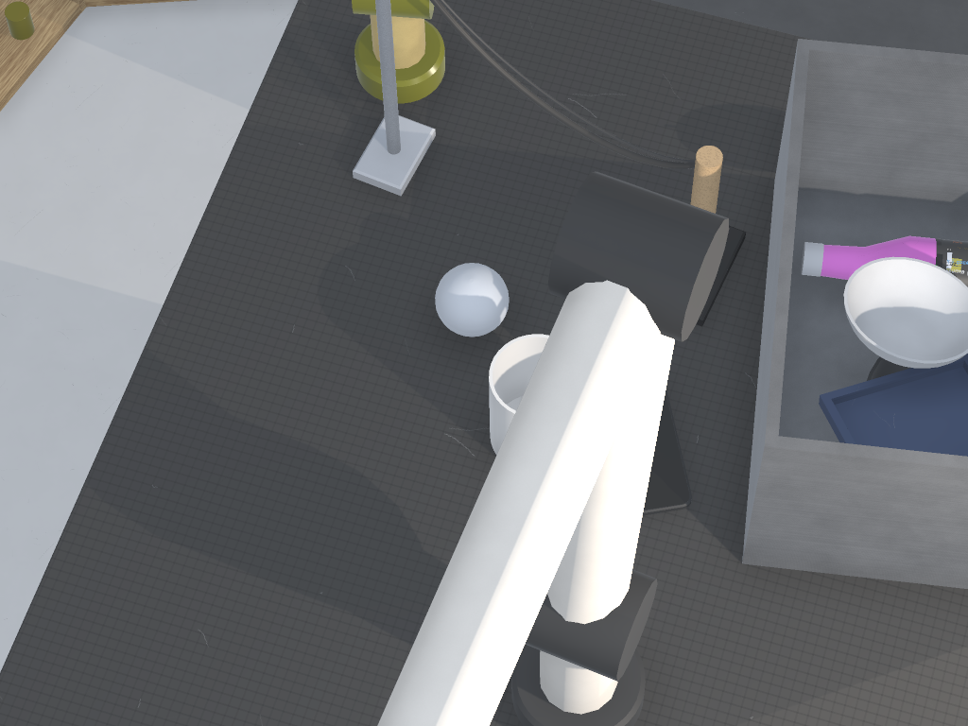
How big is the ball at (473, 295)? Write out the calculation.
Real span ≈ 6.6 cm
Edge pixels: (455, 332), (488, 266)
Span in the image = √((488 − 455)² + (332 − 266)²) = 74 px
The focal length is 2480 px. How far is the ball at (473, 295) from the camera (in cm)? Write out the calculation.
Depth = focal length × real span / span in the image = 2480 × 6.6 / 74 = 221.2 cm
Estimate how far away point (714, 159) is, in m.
2.117
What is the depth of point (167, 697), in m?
2.084
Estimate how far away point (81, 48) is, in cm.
348.7
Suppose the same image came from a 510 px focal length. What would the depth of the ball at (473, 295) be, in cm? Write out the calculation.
Depth = focal length × real span / span in the image = 510 × 6.6 / 74 = 45.5 cm
